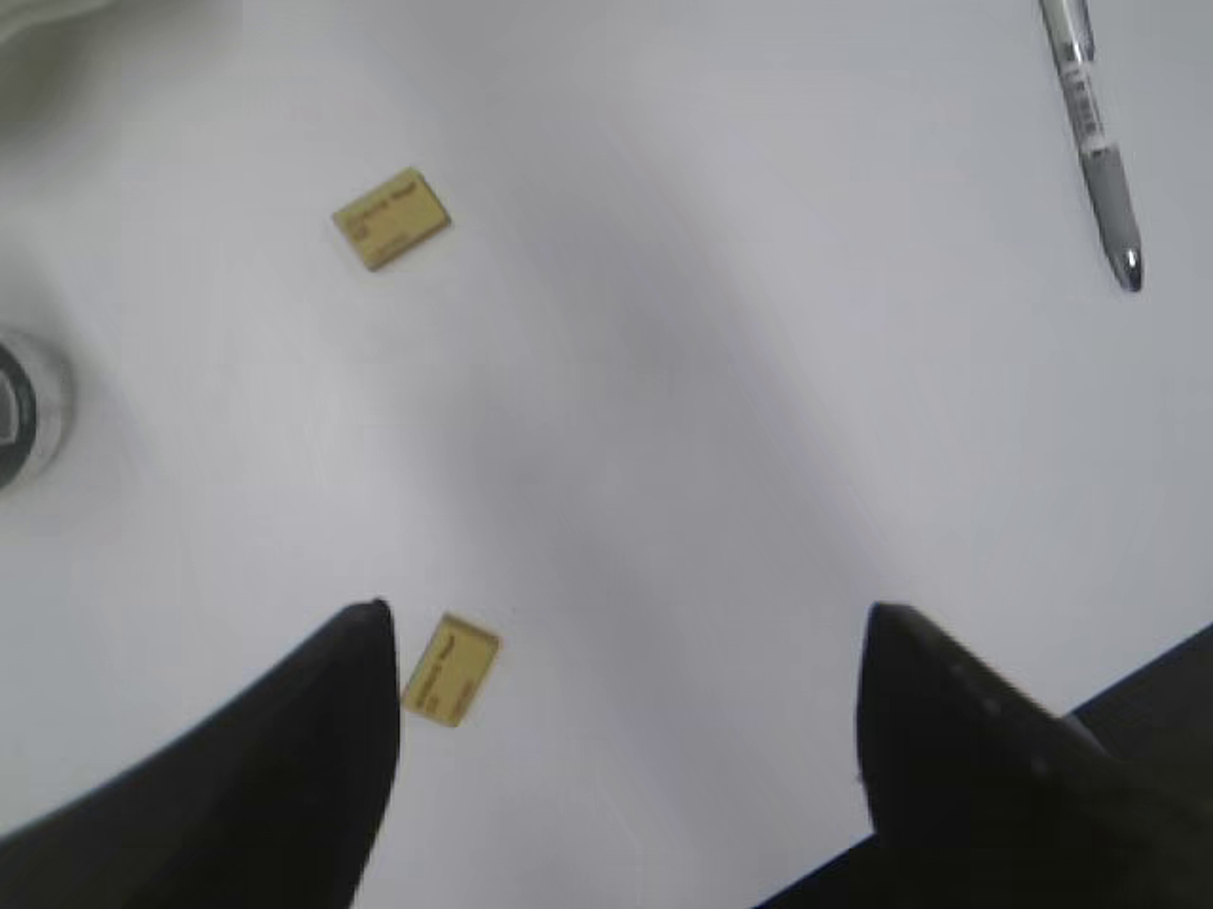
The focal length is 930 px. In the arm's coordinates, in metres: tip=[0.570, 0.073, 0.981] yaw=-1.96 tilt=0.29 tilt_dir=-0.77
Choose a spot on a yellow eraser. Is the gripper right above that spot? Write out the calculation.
Yellow eraser: at (402, 213)
Going straight down, the gripper lands at: (555, 466)
Gap right in the picture: about -0.050 m
Gap up in the picture: about 0.083 m
Picture right, in the arm's axes = (cos(yaw), sin(yaw)) = (cos(-1.96), sin(-1.96)) = (-0.379, -0.925)
Picture up, in the arm's axes = (-sin(yaw), cos(yaw)) = (0.925, -0.379)
Move = gap right * picture right + gap up * picture up = -0.050 * (-0.379, -0.925) + 0.083 * (0.925, -0.379) = (0.096, 0.015) m
Goal = tip + move = (0.570, 0.073) + (0.096, 0.015) = (0.666, 0.088) m
Length of the move = sqrt(0.096^2 + 0.015^2) = 0.097 m
Lined up (within 0.02 m)? 0.097 >= 0.02, so no
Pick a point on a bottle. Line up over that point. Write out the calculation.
Bottle: at (35, 383)
Going straight down, the gripper lands at: (555, 466)
Gap right in the picture: about -0.157 m
Gap up in the picture: about 0.027 m
Picture right, in the arm's axes = (cos(yaw), sin(yaw)) = (cos(-1.96), sin(-1.96)) = (-0.379, -0.925)
Picture up, in the arm's axes = (-sin(yaw), cos(yaw)) = (0.925, -0.379)
Move = gap right * picture right + gap up * picture up = -0.157 * (-0.379, -0.925) + 0.027 * (0.925, -0.379) = (0.084, 0.135) m
Goal = tip + move = (0.570, 0.073) + (0.084, 0.135) = (0.654, 0.208) m
Length of the move = sqrt(0.084^2 + 0.135^2) = 0.159 m
Lined up already (within 0.02 m)? 0.159 >= 0.02, so no
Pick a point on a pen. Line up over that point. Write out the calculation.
Pen: at (1092, 156)
Going straight down, the gripper lands at: (555, 466)
Gap right in the picture: about 0.188 m
Gap up in the picture: about 0.110 m
Picture right, in the arm's axes = (cos(yaw), sin(yaw)) = (cos(-1.96), sin(-1.96)) = (-0.379, -0.925)
Picture up, in the arm's axes = (-sin(yaw), cos(yaw)) = (0.925, -0.379)
Move = gap right * picture right + gap up * picture up = 0.188 * (-0.379, -0.925) + 0.110 * (0.925, -0.379) = (0.030, -0.216) m
Goal = tip + move = (0.570, 0.073) + (0.030, -0.216) = (0.600, -0.143) m
Length of the move = sqrt(0.030^2 + (-0.216)^2) = 0.218 m
Lined up already (within 0.02 m)? 0.218 >= 0.02, so no
